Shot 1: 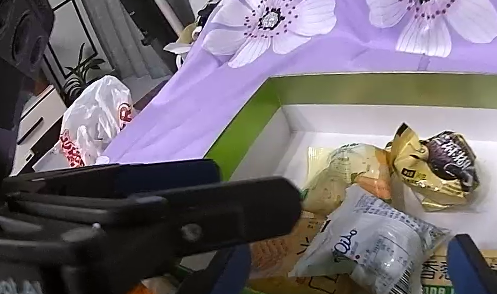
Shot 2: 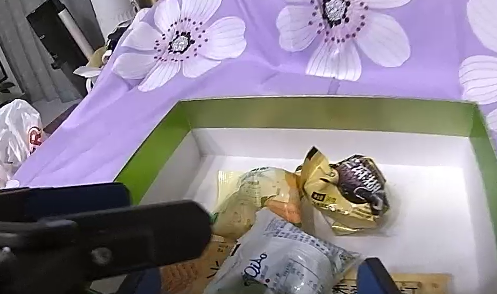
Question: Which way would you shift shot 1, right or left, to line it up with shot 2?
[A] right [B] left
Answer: B

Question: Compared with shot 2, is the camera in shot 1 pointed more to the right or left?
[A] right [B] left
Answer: B

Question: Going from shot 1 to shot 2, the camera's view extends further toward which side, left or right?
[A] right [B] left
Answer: A

